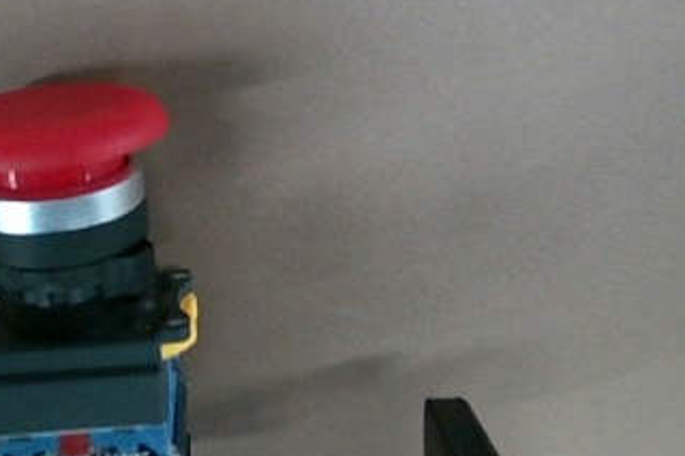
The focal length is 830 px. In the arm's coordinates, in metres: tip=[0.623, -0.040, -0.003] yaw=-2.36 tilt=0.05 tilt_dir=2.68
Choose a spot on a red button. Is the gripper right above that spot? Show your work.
Red button: pixel (52, 142)
Going straight down, the gripper lands at: (181, 416)
Offset right in the picture ≈ -0.019 m
Offset up in the picture ≈ 0.059 m
Picture right, in the arm's axes = (cos(yaw), sin(yaw)) = (cos(-2.36), sin(-2.36)) = (-0.710, -0.704)
Picture up, in the arm's axes = (-sin(yaw), cos(yaw)) = (0.704, -0.710)
Move = offset right * picture right + offset up * picture up = -0.019 * (-0.710, -0.704) + 0.059 * (0.704, -0.710) = (0.055, -0.029) m
Target = tip + move = (0.623, -0.040) + (0.055, -0.029) = (0.678, -0.069) m
Distance to move = sqrt(0.055^2 + (-0.029)^2) = 0.062 m
Lined up (within 0.02 m)? 0.062 >= 0.02, so no
